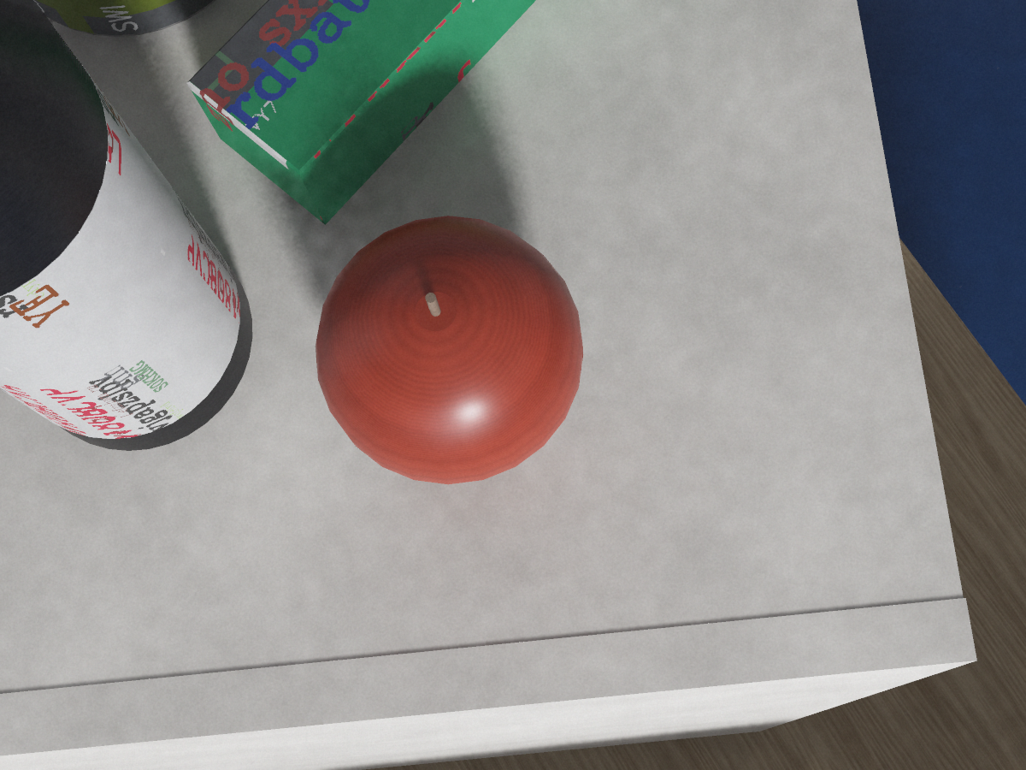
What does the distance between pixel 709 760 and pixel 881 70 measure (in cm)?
122.0

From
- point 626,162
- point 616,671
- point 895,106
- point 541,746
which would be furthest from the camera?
point 895,106

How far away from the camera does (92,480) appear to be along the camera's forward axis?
0.403m

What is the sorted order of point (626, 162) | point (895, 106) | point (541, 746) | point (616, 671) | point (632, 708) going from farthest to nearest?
point (895, 106), point (541, 746), point (632, 708), point (626, 162), point (616, 671)

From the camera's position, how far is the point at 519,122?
0.424 m

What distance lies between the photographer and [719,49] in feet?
1.400

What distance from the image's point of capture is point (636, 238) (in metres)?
0.412

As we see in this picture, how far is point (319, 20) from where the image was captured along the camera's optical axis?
1.298 ft

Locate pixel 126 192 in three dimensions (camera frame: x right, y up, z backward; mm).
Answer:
(-83, 41, -304)

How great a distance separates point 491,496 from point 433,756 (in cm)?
42.3

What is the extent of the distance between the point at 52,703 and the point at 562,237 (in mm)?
193

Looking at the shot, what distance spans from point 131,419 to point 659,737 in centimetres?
51.6

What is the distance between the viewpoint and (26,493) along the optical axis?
0.403 m

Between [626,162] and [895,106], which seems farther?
[895,106]

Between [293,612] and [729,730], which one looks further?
[729,730]

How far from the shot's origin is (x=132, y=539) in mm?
398

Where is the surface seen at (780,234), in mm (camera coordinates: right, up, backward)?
(77, 43, -409)

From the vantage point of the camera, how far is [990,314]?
1770mm

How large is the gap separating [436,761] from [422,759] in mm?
92

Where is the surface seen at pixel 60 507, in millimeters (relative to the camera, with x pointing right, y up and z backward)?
(-128, -35, -401)

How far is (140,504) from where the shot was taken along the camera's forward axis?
40.0 centimetres

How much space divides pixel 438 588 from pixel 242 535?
0.057 metres
